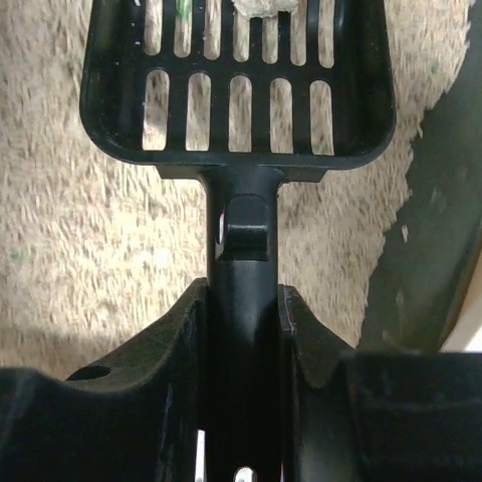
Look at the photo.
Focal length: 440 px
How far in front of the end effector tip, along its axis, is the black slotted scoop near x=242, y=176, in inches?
0.8 in.
